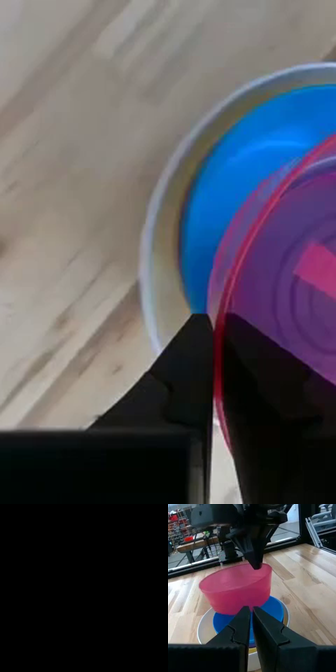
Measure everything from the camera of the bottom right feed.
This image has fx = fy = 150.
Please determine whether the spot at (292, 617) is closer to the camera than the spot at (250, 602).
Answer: no
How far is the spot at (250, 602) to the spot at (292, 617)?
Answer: 14.5 cm
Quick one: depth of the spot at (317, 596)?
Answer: 37.6 cm
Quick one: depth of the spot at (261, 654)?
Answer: 8.1 cm
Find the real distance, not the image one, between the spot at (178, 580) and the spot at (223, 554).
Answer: 27.0 cm
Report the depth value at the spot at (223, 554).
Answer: 79.2 cm
